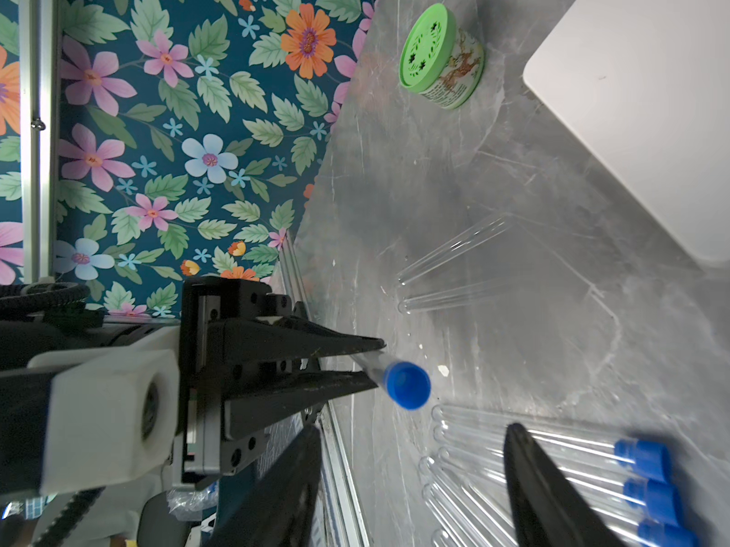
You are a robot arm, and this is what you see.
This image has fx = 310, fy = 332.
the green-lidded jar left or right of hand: Right.
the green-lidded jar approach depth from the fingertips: 9.5 in.
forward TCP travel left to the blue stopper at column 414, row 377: 2.3 in.
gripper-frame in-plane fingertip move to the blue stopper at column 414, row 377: Right: 0.2 in / down: 1.3 in.
